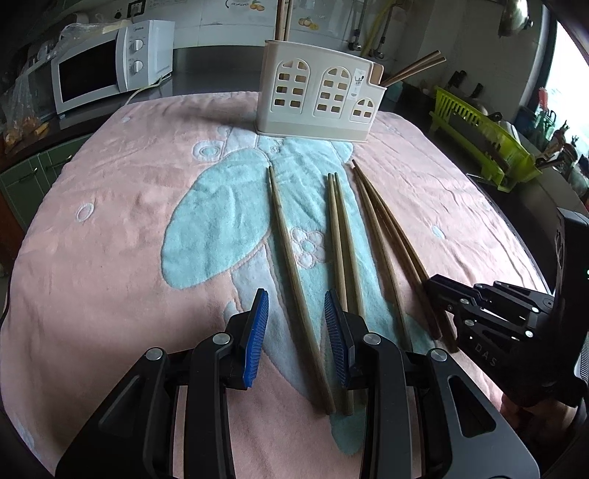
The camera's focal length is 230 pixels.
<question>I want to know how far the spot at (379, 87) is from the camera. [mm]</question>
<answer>279</answer>
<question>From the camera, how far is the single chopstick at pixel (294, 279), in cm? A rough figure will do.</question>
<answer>17</answer>
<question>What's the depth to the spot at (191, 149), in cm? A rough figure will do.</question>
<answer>25</answer>
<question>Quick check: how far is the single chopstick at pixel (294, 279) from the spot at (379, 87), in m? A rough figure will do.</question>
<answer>0.32</answer>
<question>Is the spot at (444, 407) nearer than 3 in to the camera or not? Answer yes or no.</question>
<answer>yes</answer>
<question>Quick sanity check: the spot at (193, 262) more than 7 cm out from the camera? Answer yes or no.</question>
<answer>yes</answer>
